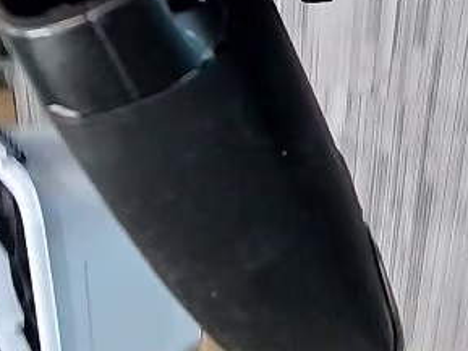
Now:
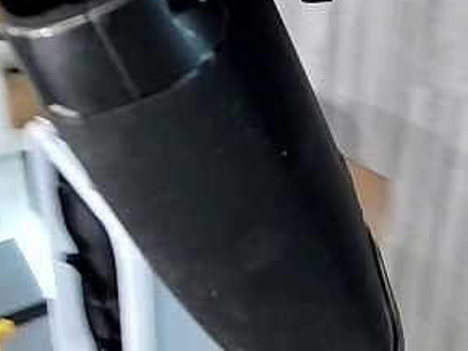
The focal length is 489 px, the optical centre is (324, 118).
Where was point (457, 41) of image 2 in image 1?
[322, 39]
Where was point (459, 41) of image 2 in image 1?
[323, 38]
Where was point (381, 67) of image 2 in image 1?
hidden
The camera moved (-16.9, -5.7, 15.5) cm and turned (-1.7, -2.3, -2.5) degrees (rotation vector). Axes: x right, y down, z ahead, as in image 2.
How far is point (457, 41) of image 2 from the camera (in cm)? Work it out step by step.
In image 1: (322, 39)
Lens distortion: small
Without the rotation = (322, 39) rotated by (1.7, 2.3, 2.5) degrees = (345, 24)
Shift in x = 345 - 457 = -112 px
Pixels from centre = 345 - 324 = 21 px
Depth = (focal length × move right - pixels from centre × move ahead) / shift = (489 × (-16.9) - 21 × 15.5) / (-112) = (-8264.1 - 325.5) / (-112) = -8589.6 / (-112) = 76.7 cm
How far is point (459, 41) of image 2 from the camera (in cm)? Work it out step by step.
In image 1: (323, 38)
Lens distortion: small
Without the rotation = (323, 38) rotated by (1.7, 2.3, 2.5) degrees = (347, 23)
Shift in x = 347 - 459 = -112 px
Pixels from centre = 347 - 324 = 23 px
Depth = (focal length × move right - pixels from centre × move ahead) / shift = (489 × (-16.9) - 23 × 15.5) / (-112) = (-8264.1 - 356.5) / (-112) = -8620.6 / (-112) = 77.0 cm
